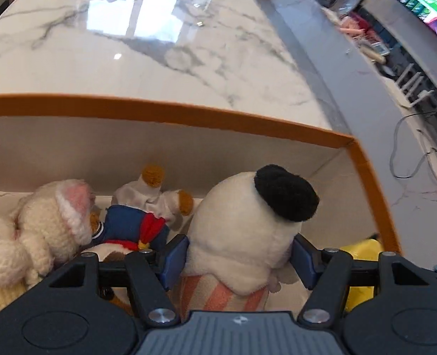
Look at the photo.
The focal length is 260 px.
Estimate depth: the cream knitted toy near (x=34, y=233).
Answer: Approx. 4 in
what is distance of the box near (x=168, y=115) to the camera
Answer: Approx. 5 in
Roughly how far is the box near (x=168, y=115) from the marble table near (x=168, y=29) in the actual scene?
Answer: Approx. 12 in
How far is pixel (x=129, y=202) from me, looking through this camera?
Answer: Approx. 6 in
distance from pixel (x=340, y=4) to the white plush toy near (x=246, y=223)?
Answer: Approx. 78 in
Say how far pixel (x=312, y=104) is from pixel (x=387, y=194).
Answer: Approx. 34 in
So is the red scarf near (x=152, y=227) further from the camera than 10 in, would you say?
Answer: No
